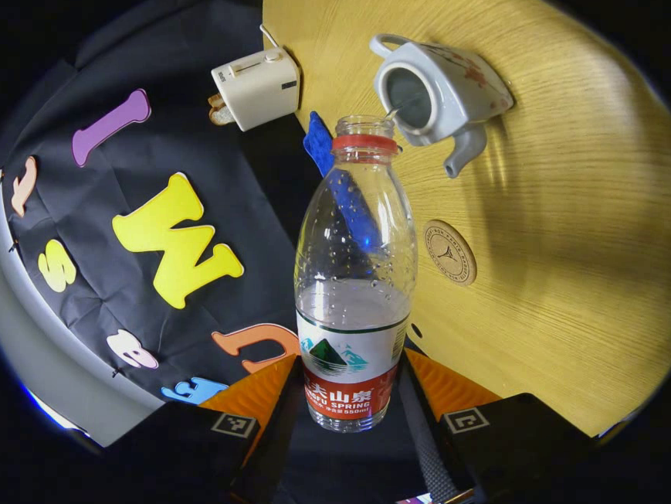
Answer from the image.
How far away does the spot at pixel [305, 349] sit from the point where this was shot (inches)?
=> 4.3 inches.
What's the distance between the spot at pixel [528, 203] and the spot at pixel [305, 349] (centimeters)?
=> 18.9 centimeters.
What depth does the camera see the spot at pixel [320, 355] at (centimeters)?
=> 10.3 centimeters.
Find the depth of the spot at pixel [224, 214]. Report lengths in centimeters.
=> 55.5 centimeters.
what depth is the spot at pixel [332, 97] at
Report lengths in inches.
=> 13.2 inches.
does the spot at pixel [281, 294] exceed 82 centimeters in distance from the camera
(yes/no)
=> No.
